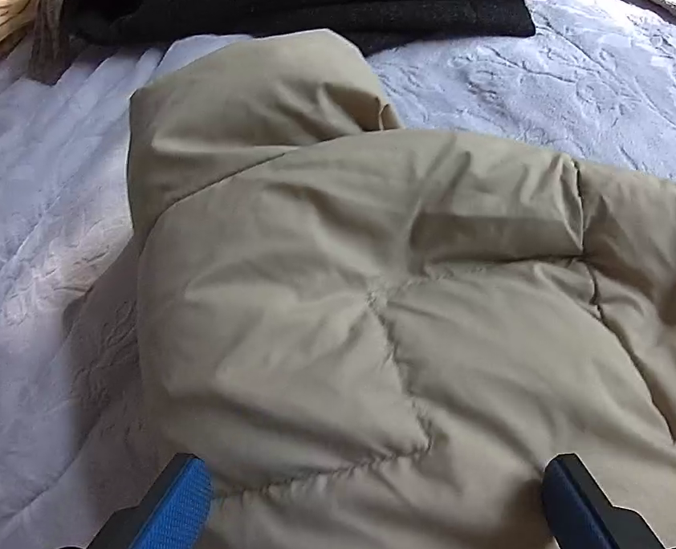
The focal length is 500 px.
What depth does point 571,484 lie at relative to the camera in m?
0.092

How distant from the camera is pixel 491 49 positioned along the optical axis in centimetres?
31.1

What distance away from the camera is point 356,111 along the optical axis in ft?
0.564

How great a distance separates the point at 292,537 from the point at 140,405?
0.144m

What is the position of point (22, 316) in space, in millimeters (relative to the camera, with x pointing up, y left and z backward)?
(-21, 193, -257)

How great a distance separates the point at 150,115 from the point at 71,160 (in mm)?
162

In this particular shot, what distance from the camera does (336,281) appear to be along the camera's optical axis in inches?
5.61

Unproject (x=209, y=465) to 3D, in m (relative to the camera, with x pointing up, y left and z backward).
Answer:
(-0.050, 0.035, -0.121)

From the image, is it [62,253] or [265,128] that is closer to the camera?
[265,128]

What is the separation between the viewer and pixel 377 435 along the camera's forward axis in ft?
0.384

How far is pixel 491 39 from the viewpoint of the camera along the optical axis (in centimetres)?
32.2

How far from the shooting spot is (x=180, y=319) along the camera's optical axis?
5.43 inches

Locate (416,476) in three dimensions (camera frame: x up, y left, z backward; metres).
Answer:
(-0.049, -0.019, -0.111)

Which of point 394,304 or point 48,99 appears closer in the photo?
point 394,304

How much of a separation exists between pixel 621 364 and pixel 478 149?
0.264 feet

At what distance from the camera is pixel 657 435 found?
116 mm

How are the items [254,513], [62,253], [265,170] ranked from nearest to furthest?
1. [254,513]
2. [265,170]
3. [62,253]

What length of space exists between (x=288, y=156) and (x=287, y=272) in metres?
0.041

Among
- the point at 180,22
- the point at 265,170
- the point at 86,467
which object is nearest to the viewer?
the point at 265,170

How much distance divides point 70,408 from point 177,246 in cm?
14.4

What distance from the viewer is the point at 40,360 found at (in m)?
0.244

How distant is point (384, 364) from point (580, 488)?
0.193ft

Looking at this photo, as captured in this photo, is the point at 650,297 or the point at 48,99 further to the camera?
the point at 48,99
